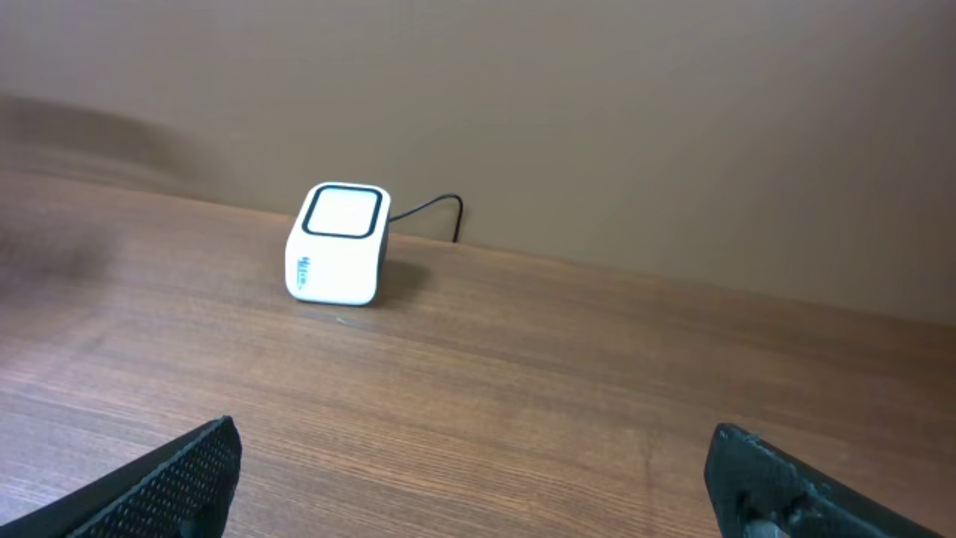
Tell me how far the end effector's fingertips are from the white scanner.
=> Close to 40 cm.
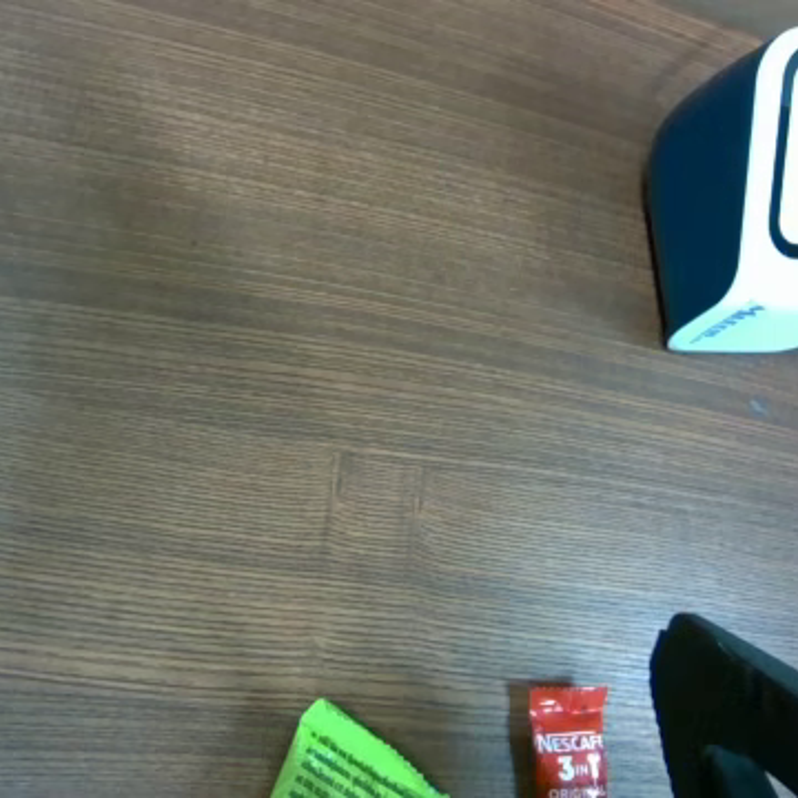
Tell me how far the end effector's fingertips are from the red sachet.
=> Close to 24 cm.
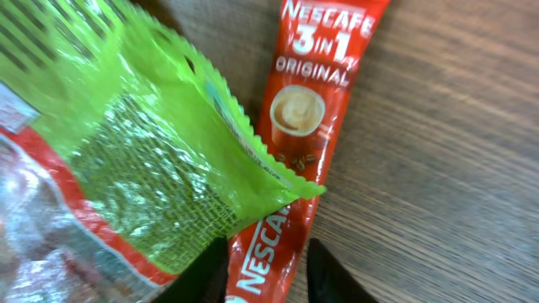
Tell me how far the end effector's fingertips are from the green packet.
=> Close to 5 cm.
